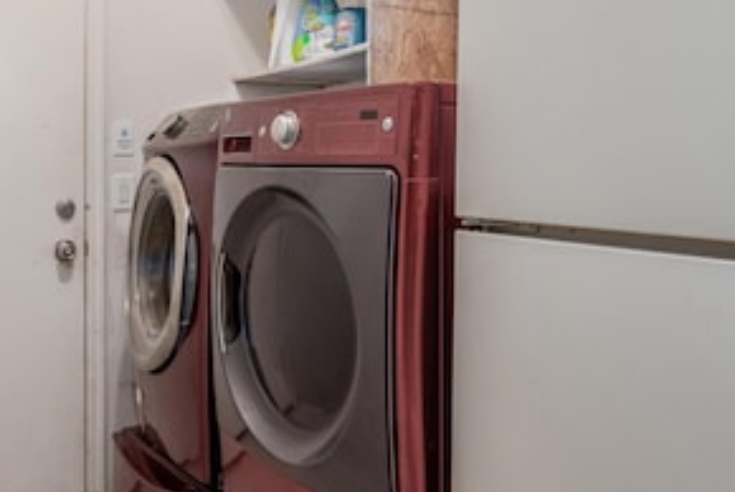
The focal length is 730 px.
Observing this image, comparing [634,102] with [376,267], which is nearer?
[634,102]

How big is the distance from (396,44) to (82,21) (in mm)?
1245

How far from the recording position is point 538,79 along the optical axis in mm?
896

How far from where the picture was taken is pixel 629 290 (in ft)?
2.62

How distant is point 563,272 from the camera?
879 millimetres

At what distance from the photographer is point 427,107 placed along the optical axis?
1.10 meters

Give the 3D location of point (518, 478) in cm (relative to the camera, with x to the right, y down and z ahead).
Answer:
(19, 29, 97)

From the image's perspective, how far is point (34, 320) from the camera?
250cm

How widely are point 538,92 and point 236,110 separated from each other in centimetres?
85

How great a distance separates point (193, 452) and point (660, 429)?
143cm

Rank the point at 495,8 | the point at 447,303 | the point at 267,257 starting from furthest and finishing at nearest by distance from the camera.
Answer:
the point at 267,257
the point at 447,303
the point at 495,8

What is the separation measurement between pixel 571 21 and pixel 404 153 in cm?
34

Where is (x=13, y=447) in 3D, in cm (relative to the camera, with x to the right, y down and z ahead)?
(-115, 64, 251)

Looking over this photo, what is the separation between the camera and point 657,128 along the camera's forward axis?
75 cm

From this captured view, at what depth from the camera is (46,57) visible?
2.42m

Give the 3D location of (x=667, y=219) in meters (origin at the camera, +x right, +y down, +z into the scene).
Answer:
(0.31, -0.03, 0.75)

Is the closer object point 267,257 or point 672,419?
point 672,419

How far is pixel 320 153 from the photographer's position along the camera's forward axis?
127 cm

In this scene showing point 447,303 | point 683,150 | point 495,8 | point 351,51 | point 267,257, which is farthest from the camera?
point 351,51

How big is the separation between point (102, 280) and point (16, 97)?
674mm

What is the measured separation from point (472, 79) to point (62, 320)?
1994 mm

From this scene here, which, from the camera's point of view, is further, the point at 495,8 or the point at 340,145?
the point at 340,145

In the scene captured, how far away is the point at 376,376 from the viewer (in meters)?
1.15
